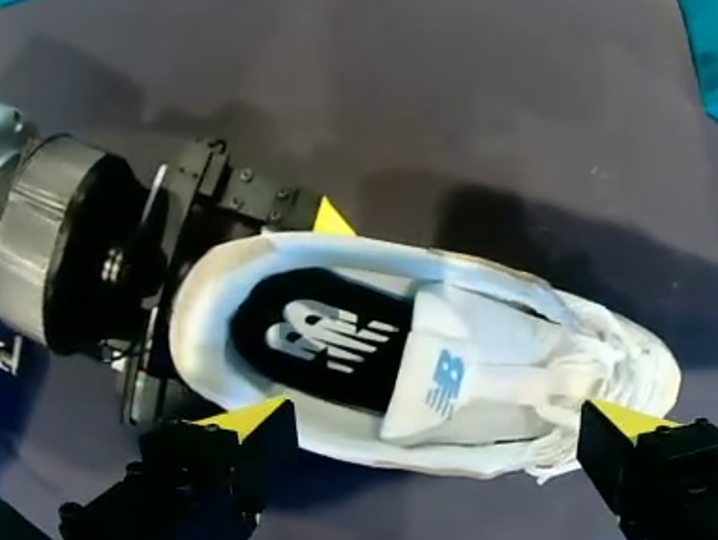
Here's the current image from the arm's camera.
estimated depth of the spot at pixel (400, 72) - 9 in
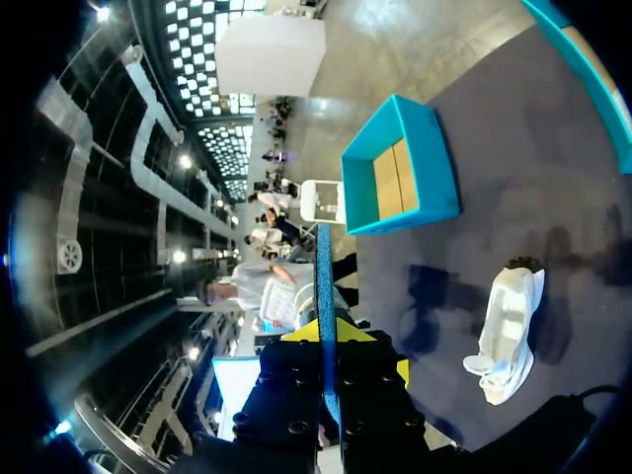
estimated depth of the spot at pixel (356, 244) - 38 in
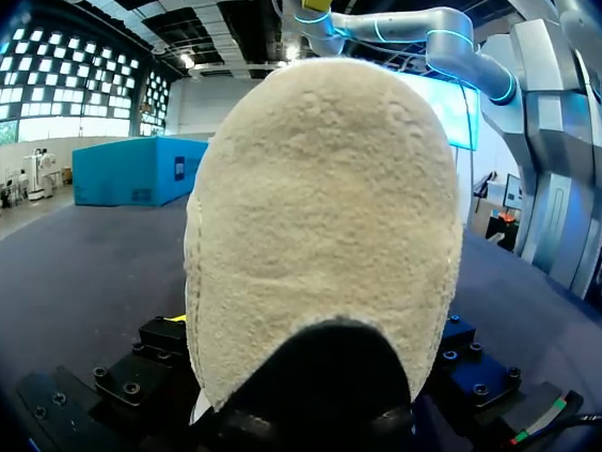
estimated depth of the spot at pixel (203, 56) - 170 in
